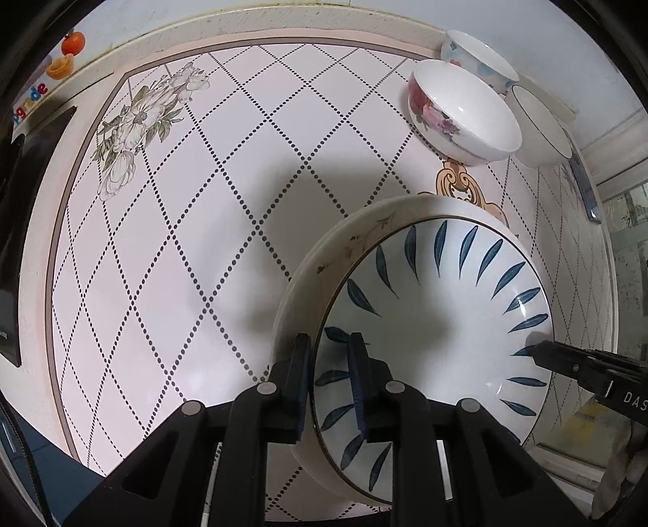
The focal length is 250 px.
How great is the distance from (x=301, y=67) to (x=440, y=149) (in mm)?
180

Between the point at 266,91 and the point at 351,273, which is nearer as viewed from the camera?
the point at 351,273

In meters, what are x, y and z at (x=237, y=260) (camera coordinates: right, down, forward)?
(-0.059, -0.009, 0.160)

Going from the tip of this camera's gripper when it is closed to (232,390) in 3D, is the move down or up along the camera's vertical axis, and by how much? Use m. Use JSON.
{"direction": "down", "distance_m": 0.041}

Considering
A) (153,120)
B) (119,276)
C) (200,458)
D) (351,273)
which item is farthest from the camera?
(153,120)

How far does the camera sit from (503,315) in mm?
148

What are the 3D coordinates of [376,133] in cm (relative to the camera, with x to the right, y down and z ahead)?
(4.7, -12.6, 19.4)

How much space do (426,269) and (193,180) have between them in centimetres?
18.6

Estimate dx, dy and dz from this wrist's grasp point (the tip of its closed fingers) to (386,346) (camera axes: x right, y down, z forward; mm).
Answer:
(38, 9, 11)

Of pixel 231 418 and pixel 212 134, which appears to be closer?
pixel 231 418

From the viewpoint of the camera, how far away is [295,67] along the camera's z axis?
0.674 feet

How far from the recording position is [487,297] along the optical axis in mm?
149

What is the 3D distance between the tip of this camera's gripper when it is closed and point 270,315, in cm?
4.3

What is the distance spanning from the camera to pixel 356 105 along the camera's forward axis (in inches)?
7.93

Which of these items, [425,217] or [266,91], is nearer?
[425,217]

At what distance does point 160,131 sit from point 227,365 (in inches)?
8.91

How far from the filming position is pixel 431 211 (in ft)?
0.449

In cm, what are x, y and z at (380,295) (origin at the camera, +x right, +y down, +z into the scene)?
(3.2, 1.2, 13.8)

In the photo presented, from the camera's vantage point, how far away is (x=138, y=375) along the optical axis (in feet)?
0.444

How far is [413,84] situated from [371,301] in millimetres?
177

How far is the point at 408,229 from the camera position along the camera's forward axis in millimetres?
133

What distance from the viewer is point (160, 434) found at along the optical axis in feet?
0.165

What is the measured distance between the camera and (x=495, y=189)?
8.12 inches

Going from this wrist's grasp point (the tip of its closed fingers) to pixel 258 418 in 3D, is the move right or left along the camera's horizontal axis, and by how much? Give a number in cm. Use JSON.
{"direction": "left", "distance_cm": 2.0}

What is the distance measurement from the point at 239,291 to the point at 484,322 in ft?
0.572

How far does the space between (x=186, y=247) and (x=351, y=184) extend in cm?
13.2

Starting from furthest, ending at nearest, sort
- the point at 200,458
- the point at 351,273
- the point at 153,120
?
the point at 153,120 → the point at 351,273 → the point at 200,458
